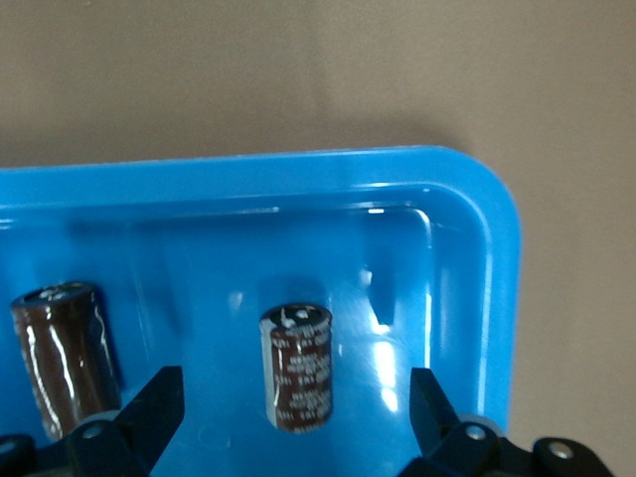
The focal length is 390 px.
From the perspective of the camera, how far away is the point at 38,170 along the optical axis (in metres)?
0.133

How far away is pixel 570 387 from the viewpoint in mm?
188

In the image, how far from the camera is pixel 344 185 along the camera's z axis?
133 millimetres

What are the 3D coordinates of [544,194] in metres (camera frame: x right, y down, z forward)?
(0.096, -0.021, 0.165)

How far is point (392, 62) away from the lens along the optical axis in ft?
0.502

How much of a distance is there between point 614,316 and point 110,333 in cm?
23.6

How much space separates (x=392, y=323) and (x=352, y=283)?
0.027 meters

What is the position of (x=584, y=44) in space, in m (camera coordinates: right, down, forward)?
(0.104, -0.079, 0.151)

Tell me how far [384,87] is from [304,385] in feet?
0.405

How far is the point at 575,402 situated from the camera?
0.190 m

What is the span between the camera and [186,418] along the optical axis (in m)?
0.191

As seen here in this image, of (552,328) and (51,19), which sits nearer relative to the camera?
(51,19)

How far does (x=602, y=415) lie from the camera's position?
0.191 m

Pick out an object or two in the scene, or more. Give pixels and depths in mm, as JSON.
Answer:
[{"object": "upright brown electrolytic capacitor", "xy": [298, 368], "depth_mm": 150}]

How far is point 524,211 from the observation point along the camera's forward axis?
16.7 centimetres

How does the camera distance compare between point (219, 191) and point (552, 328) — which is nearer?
point (219, 191)

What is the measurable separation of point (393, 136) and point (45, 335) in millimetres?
161

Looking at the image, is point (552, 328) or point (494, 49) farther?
point (552, 328)
